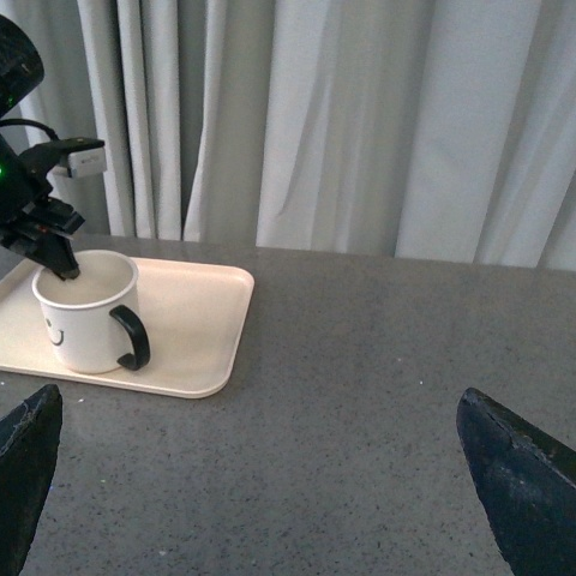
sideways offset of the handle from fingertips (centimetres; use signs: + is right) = -9.0
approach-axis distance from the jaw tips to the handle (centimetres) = 27.7
